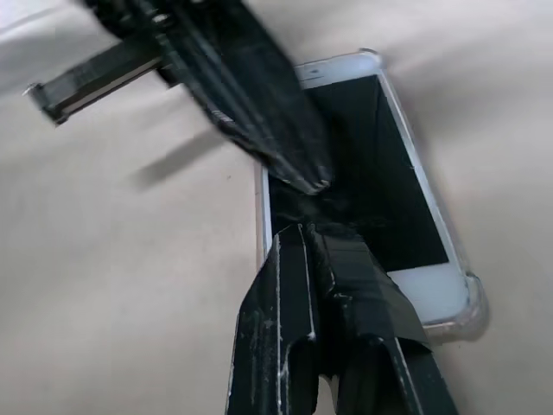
- Looking at this photo, what's the depth of the spot at pixel (259, 212)?
- 11.2 cm
- What's the range from the camera to the spot at pixel (473, 233)?
- 9.7 cm
- What is the Euclidean distance between the spot at pixel (473, 233) and the spot at pixel (172, 372)?
- 9.3 cm
- Of the spot at pixel (172, 372) and the spot at pixel (99, 213), which sits deeper in the scene?
- the spot at pixel (99, 213)
- how far away is the spot at pixel (139, 357) from the camera in this shot
- 9.7 cm
- The spot at pixel (122, 346) to the spot at pixel (139, 357), how far?
- 0.7 cm
- How far away does the spot at pixel (122, 346) sit from the point where this was shot?
- 10.0 cm
- distance from camera to the spot at pixel (229, 45)?
- 10.2 cm
